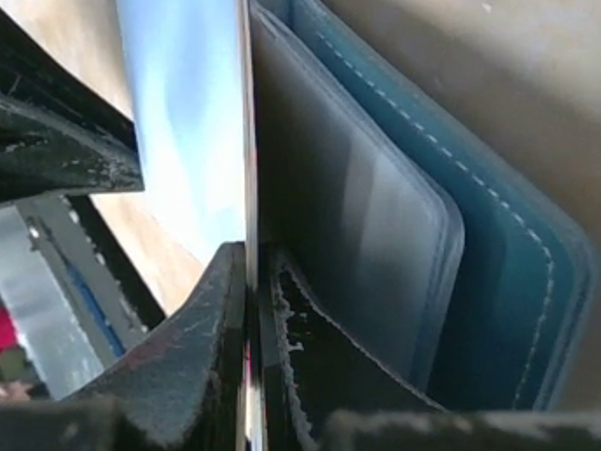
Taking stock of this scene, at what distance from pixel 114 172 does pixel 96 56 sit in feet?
0.207

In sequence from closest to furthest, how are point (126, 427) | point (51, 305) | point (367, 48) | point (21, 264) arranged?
point (126, 427), point (367, 48), point (51, 305), point (21, 264)

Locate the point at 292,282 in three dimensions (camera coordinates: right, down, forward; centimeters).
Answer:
(-0.1, 0.9, 12.1)

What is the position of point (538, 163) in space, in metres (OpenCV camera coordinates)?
(0.032, -0.009, 0.104)

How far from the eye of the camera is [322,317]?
107 millimetres

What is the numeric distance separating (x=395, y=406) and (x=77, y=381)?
0.585 meters

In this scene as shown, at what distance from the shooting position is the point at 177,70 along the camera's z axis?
0.173 meters

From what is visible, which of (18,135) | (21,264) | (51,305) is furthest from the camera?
(21,264)

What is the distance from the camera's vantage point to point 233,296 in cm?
11.4

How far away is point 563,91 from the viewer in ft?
0.312

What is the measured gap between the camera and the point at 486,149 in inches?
4.30

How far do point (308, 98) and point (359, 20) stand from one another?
16 millimetres

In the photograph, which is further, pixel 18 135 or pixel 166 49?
pixel 18 135

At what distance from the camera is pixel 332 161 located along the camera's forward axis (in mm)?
130

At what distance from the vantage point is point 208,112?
0.552 ft

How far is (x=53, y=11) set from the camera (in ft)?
0.936

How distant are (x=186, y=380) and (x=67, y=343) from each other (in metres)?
0.528

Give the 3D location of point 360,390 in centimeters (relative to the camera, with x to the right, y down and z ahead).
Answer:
(0.6, 1.7, 8.2)

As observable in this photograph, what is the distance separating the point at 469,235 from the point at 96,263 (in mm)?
315

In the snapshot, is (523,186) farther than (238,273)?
No

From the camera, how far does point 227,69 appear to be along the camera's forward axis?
0.499 ft

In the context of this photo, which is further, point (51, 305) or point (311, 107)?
point (51, 305)

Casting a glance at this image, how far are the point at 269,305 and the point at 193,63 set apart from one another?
0.241ft
